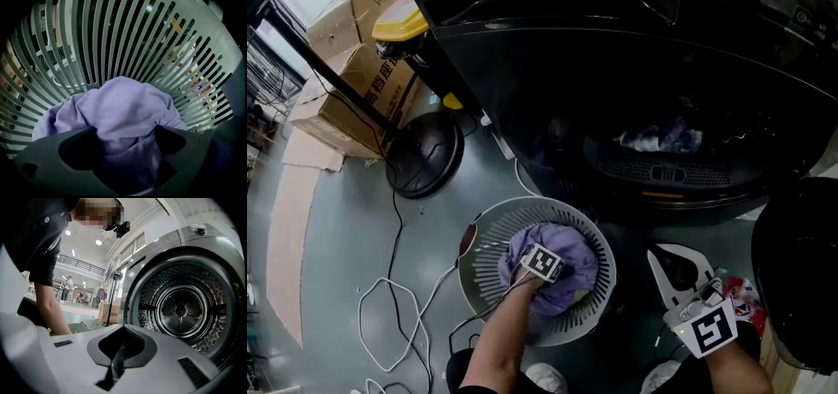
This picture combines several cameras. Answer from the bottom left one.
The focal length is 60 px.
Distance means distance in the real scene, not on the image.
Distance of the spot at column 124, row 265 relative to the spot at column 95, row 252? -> 3.35 m
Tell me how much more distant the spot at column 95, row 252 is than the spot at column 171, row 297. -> 3.40 m
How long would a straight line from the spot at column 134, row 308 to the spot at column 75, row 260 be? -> 5.89 m
